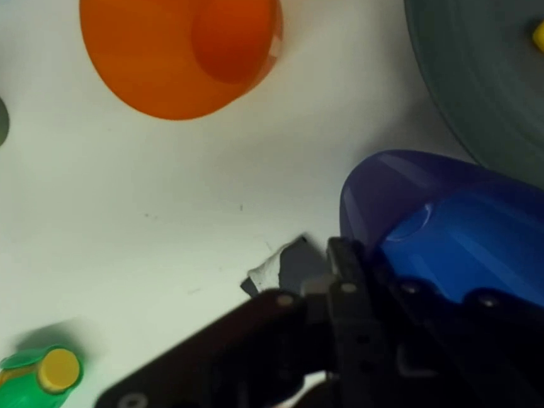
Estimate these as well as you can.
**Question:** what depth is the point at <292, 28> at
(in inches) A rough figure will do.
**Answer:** roughly 9 in

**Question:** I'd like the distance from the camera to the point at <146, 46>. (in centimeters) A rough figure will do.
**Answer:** roughly 21 cm

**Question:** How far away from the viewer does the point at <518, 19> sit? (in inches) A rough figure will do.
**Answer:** roughly 8 in

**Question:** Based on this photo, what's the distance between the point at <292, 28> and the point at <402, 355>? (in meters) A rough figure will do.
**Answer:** roughly 0.18 m

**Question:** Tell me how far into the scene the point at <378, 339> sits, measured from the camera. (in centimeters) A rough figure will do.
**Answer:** roughly 10 cm

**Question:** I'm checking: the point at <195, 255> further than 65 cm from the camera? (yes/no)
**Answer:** no

